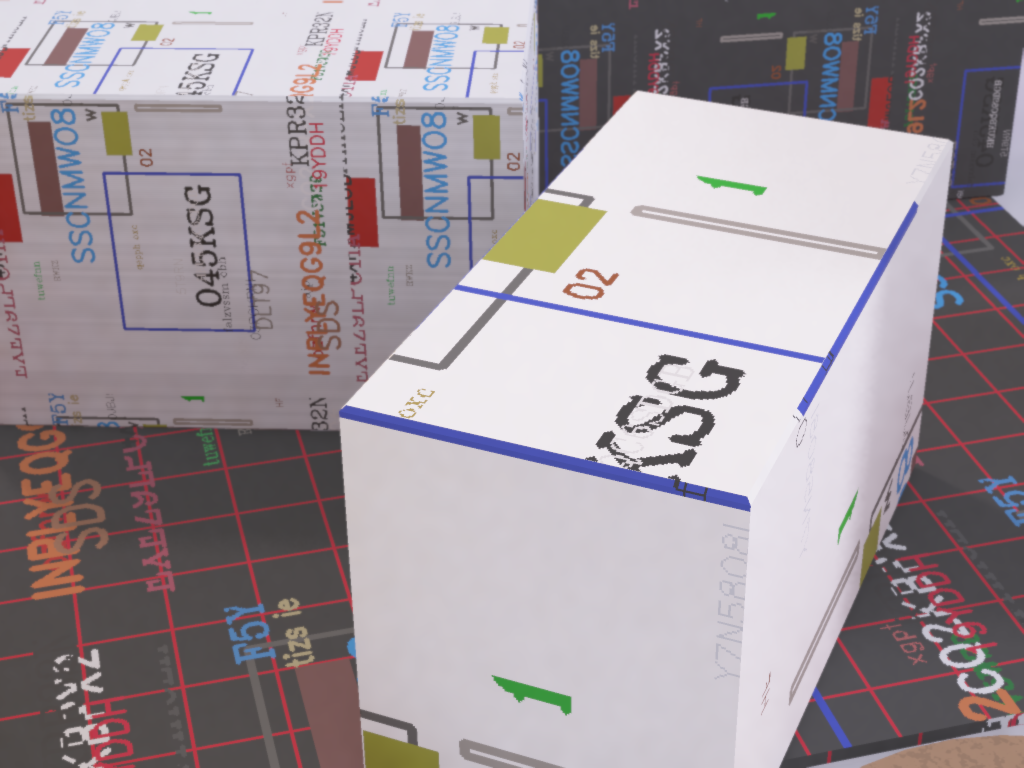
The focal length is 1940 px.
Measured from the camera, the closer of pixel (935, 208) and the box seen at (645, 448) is the box seen at (645, 448).
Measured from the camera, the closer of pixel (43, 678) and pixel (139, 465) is pixel (43, 678).
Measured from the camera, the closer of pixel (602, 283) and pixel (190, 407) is pixel (602, 283).
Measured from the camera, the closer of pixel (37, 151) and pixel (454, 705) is pixel (454, 705).
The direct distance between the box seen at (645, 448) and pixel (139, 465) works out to 16 cm.
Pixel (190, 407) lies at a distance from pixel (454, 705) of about 13 cm.
